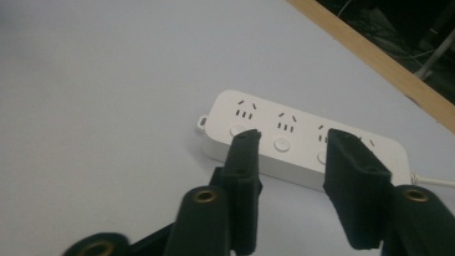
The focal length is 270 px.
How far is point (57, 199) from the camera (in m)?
0.208
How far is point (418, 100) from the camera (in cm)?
38.8
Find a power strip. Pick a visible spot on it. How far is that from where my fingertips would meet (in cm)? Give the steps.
Where the fingertips would meet: at (284, 154), depth ≈ 11.2 cm
Power strip: at (294, 141), depth ≈ 25.1 cm
Ahead = object depth - fingertip depth = 25.1 - 11.2 = 13.9 cm
Right of the fingertips ≈ 2.0 cm
Down from the fingertips ≈ -0.3 cm
Distance = √(ahead² + right² + down²) = √(13.9² + 2.0² + (-0.3)²) = 14.0 cm
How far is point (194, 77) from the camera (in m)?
0.315
